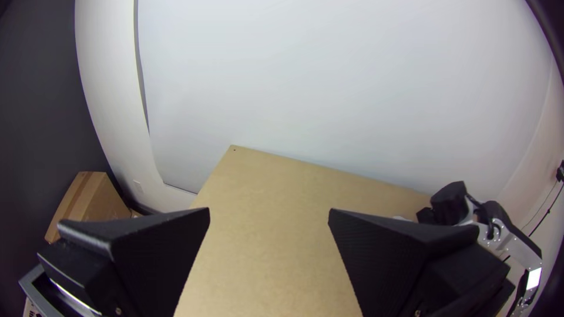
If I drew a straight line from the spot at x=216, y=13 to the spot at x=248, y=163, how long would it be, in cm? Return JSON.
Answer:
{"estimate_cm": 48.2}
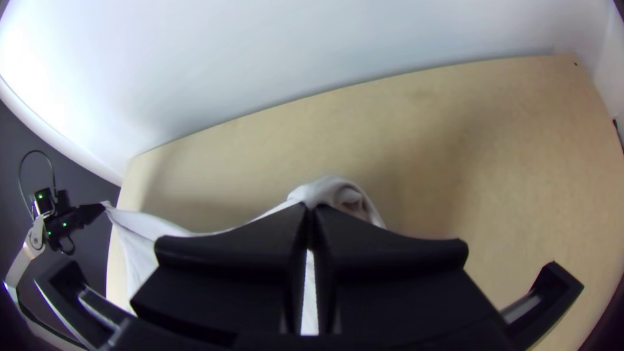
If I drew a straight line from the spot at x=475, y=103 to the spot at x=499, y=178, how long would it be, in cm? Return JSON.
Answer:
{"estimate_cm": 8.8}
